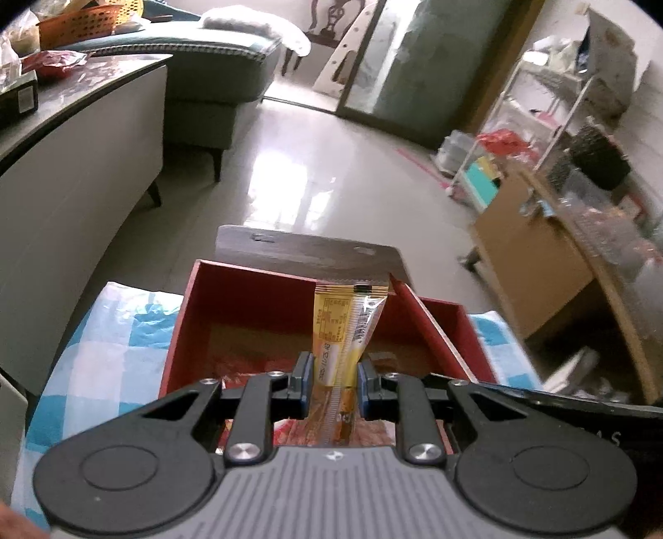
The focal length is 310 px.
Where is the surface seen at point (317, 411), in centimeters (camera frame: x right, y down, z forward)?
(-0.7, 5.4, 12.7)

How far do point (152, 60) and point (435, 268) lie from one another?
35.75 inches

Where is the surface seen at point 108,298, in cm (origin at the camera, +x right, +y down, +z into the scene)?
(-23.4, 1.2, 25.8)

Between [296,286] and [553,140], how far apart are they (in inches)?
36.23

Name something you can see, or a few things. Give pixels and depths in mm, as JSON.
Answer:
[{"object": "blue checked cloth", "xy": [104, 332], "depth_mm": 232}, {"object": "open red box", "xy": [249, 299], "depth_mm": 272}, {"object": "narrow yellow snack packet", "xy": [338, 332], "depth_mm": 142}]

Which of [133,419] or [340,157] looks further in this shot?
[340,157]

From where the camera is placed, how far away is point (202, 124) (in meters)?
0.665

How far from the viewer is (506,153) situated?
0.874 m

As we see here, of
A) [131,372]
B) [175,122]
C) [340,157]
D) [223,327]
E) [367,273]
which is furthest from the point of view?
[340,157]

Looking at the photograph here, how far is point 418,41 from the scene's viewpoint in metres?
1.244

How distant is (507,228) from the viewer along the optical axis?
720 mm

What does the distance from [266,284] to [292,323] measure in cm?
5.2

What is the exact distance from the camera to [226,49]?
51.8 centimetres

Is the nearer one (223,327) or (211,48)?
(223,327)

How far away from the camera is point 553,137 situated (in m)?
0.680

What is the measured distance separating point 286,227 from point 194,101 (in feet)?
1.393

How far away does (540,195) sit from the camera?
601 millimetres

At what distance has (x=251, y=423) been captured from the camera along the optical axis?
0.071 metres
